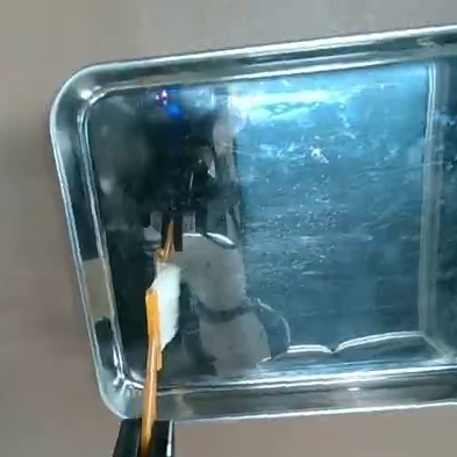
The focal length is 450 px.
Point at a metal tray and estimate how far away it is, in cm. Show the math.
Position in the image: (354, 180)
Edges: (295, 43), (334, 410)
Size in pixels = √((334 - 295)² + (410 - 43)²) = 369 px
True size ≈ 20.8 cm
Distance = focal length · true size / size in pixels = 450 · 20.8 / 369 = 25.4 cm
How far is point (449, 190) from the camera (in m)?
0.241
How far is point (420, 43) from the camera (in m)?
0.210
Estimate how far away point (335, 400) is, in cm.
28.1
